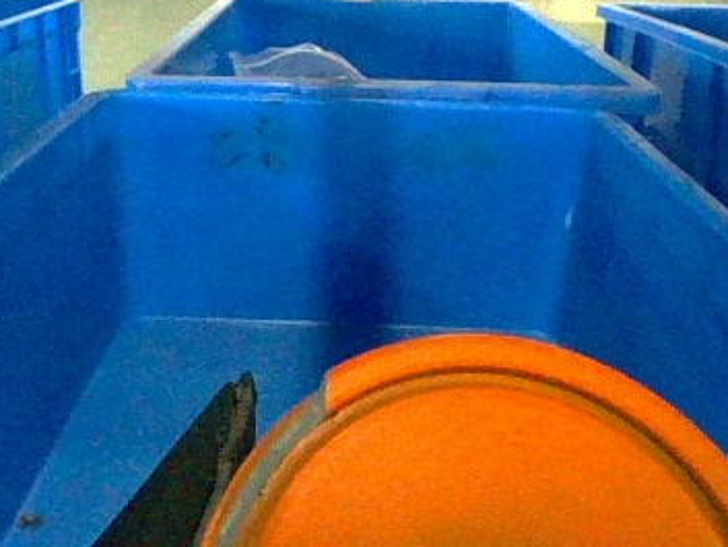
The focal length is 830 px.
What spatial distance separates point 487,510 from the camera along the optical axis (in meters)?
0.063

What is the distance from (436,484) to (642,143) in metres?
0.426

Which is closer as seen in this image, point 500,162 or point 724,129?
point 500,162

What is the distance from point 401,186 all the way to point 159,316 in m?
0.183

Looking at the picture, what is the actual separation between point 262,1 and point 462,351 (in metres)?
0.914

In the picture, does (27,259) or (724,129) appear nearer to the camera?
(27,259)

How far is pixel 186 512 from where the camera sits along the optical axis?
6.9cm

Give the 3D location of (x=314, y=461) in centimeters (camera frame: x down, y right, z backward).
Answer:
(1.5, -0.4, -6.8)

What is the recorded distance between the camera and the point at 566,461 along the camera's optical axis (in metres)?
0.072

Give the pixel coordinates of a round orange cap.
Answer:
(506, 531)

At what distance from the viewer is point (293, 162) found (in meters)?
0.514

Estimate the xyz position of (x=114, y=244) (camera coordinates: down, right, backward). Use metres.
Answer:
(-0.018, -0.157, -0.513)

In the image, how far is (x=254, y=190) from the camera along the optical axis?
521mm

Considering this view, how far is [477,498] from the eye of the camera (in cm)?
6.4

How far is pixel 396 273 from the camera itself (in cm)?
54.6

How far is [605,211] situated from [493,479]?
43.2cm

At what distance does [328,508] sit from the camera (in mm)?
66

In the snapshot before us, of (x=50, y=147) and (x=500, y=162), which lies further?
(x=500, y=162)
